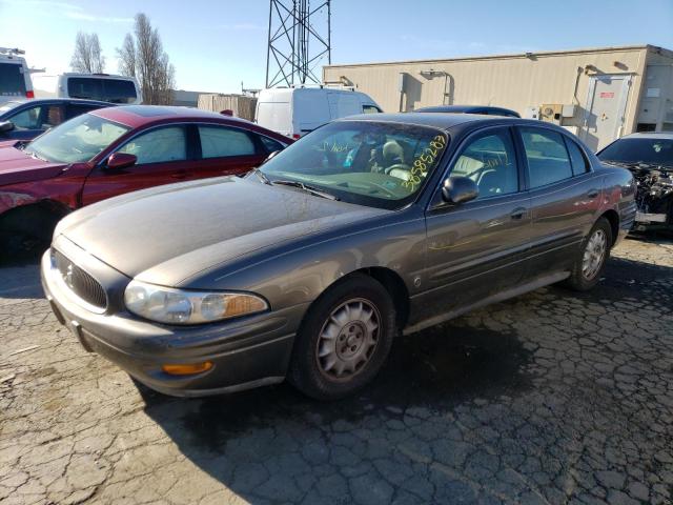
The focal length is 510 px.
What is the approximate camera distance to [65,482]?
221cm

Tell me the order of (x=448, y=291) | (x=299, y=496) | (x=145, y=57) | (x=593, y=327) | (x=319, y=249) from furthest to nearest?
(x=145, y=57) → (x=593, y=327) → (x=448, y=291) → (x=319, y=249) → (x=299, y=496)

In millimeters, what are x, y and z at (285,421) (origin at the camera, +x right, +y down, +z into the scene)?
(-270, 894, 2682)

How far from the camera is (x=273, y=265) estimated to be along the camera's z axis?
2.41 meters

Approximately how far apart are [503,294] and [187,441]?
2.46m

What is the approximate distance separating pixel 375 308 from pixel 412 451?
0.80 meters

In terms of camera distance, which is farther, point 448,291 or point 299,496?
point 448,291

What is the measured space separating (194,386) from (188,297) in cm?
42

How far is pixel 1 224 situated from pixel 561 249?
16.6 ft

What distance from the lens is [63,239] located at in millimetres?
2957

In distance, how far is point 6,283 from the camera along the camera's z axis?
14.8 feet

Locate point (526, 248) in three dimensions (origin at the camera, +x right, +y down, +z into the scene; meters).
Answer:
(1.43, -0.03, 3.81)

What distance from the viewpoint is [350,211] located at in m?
2.95

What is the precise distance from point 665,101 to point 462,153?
1386 cm

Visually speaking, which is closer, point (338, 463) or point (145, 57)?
point (338, 463)

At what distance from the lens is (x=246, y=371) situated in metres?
2.42

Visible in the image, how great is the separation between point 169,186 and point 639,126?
15.1 meters

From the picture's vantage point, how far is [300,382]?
2674 mm

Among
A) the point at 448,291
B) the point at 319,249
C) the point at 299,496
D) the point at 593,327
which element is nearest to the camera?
the point at 299,496

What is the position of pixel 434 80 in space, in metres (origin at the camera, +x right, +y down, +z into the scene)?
(3.63, -6.35, 18.69)

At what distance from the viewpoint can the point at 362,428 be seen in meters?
2.65

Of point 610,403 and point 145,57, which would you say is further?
point 145,57

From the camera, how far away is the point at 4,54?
13125 millimetres
